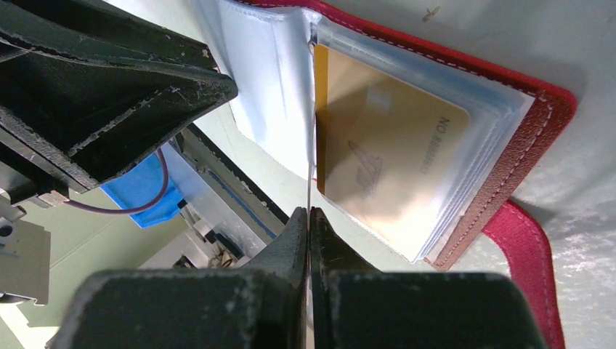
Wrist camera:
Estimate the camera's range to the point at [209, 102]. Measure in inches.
It's 6 inches away.
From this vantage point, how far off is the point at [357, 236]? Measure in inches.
Its depth is about 8 inches.
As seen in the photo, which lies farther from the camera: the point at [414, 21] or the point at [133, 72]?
The point at [133, 72] is the more distant one.
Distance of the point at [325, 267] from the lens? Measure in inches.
I'd say 3 inches.
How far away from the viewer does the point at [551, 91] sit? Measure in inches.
Somewhere near 3 inches.
